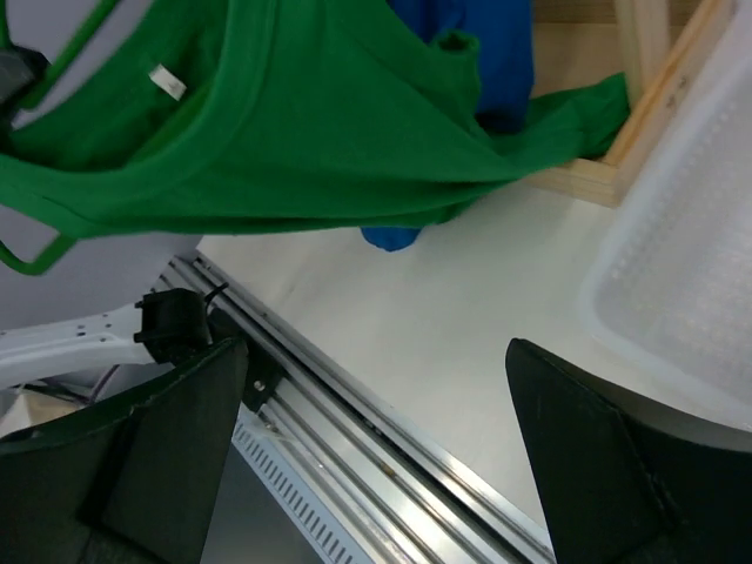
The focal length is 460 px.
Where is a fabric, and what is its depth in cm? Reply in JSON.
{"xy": [320, 118], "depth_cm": 28.6}
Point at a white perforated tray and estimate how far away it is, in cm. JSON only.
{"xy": [666, 293], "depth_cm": 39.4}
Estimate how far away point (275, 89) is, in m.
0.264
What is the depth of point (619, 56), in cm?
50.4
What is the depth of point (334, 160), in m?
0.313
